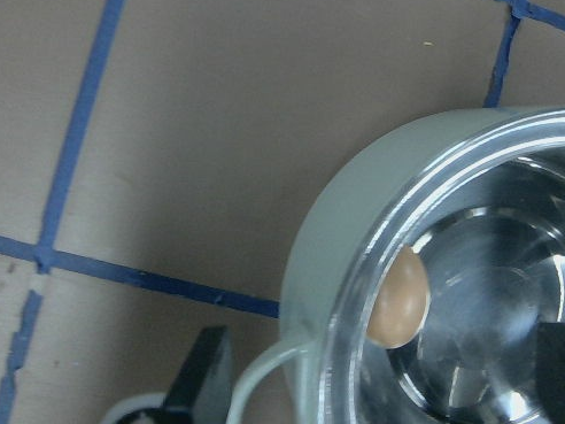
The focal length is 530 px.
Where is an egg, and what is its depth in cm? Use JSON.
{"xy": [402, 298], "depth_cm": 26.6}
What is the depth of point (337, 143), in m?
0.339
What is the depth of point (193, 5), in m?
0.321
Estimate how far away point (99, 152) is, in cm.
31.2
